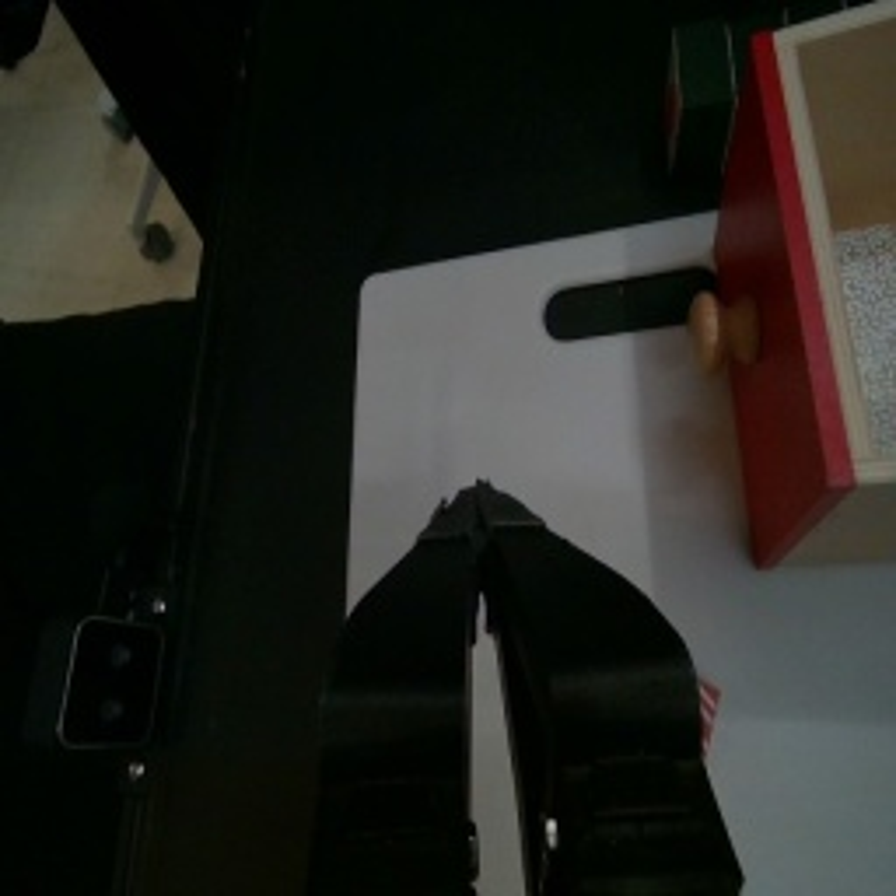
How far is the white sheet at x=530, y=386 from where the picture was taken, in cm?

Close to 26.8 cm.

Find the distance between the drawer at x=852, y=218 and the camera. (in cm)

23.9 cm from the camera.

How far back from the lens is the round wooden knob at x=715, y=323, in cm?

19.4 cm, roughly.

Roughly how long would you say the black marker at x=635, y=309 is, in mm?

About 74 mm.

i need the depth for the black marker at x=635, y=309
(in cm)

Close to 26.6 cm.

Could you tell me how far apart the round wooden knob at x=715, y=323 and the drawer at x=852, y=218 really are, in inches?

roughly 4.1 in

